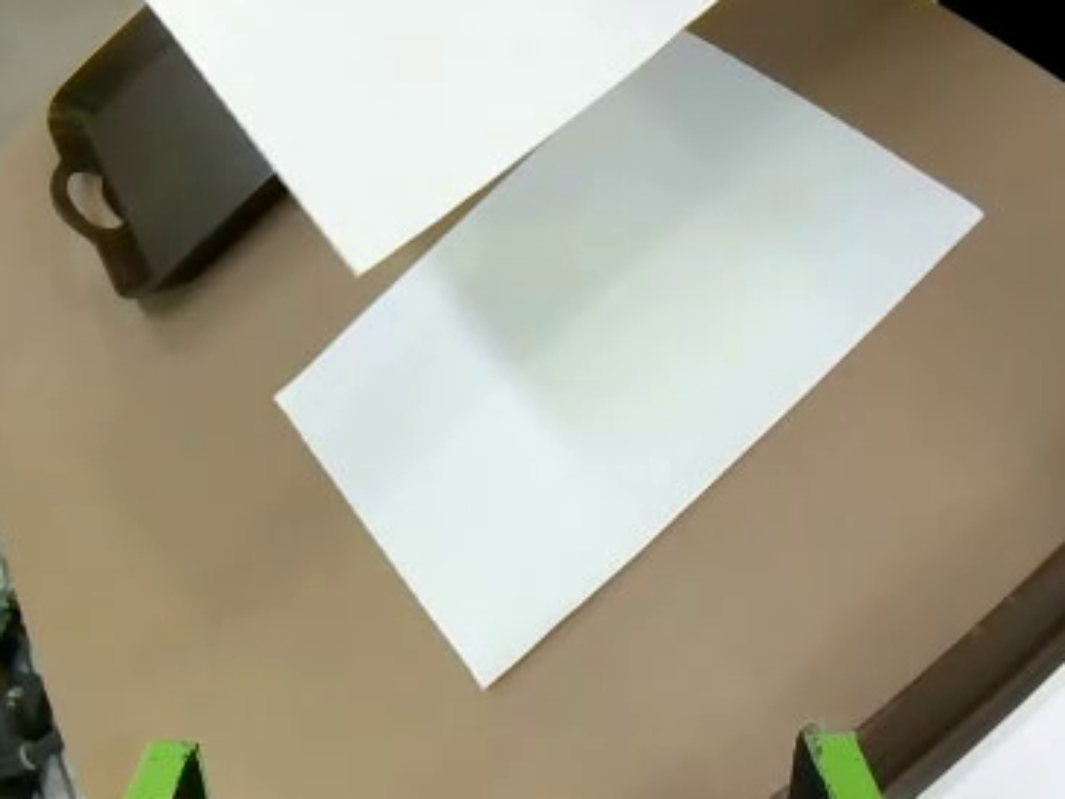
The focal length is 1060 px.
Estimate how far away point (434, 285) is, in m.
0.53
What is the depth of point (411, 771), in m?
0.43
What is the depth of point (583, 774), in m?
0.40
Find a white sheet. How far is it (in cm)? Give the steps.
Position in the image: (642, 299)
Edges: (380, 546), (833, 119)
Span in the image = √((833 − 380)² + (546 − 119)²) = 623 px
Real span ≈ 29.4 cm
Depth = focal length × real span / span in the image = 1060 × 29.4 / 623 = 50.0 cm
